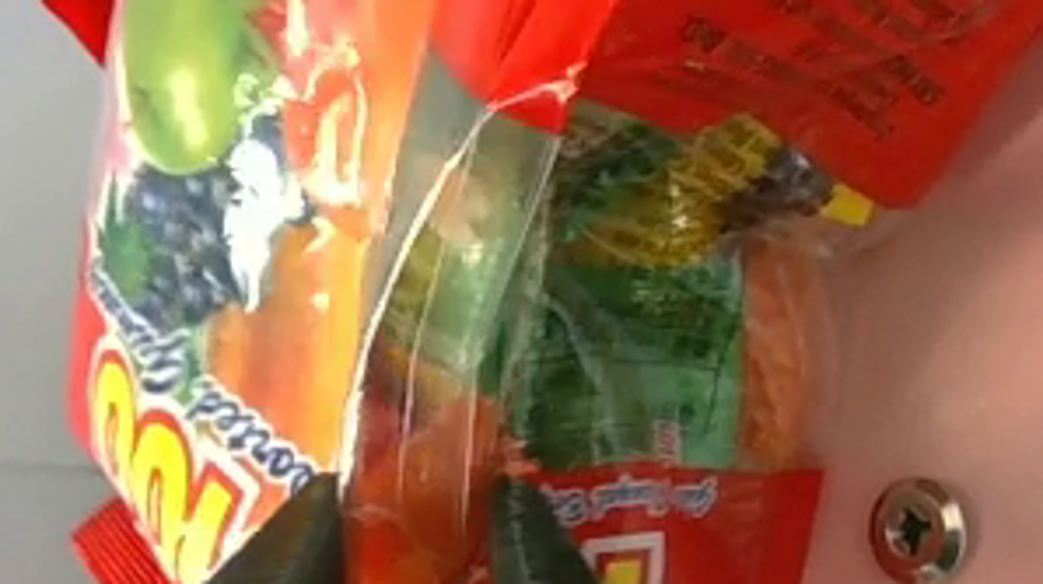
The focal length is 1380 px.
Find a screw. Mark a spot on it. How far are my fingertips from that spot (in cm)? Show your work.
Where the fingertips would meet: at (418, 513), depth ≈ 14.9 cm
Screw: at (922, 529), depth ≈ 15.7 cm
Ahead = object depth - fingertip depth = 15.7 - 14.9 = 0.8 cm
Right of the fingertips ≈ 5.7 cm
Down from the fingertips ≈ 0.3 cm
Distance = √(ahead² + right² + down²) = √(0.8² + 5.7² + 0.3²) = 5.8 cm
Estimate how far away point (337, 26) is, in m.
0.143
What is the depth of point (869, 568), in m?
0.163
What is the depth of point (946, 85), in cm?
15.4
